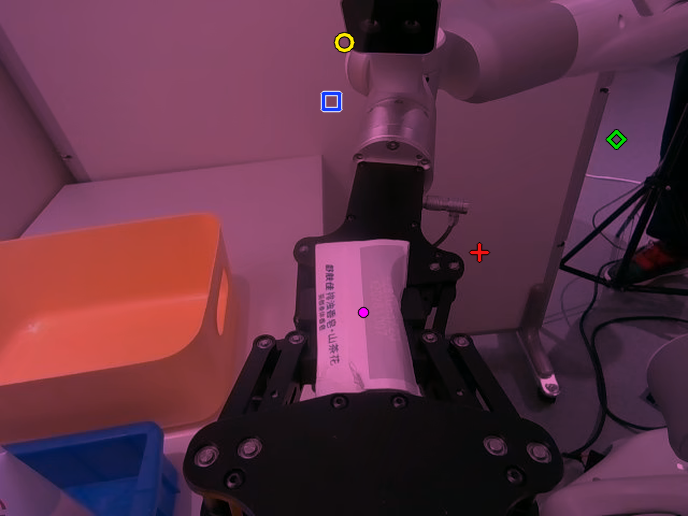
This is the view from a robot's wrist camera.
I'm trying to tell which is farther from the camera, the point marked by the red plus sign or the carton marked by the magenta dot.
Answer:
point marked by the red plus sign
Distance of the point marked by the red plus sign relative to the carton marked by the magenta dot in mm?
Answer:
1064
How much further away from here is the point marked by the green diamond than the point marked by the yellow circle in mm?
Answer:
1731
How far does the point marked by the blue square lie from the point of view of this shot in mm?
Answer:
819
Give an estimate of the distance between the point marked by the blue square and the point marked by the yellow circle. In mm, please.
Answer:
110
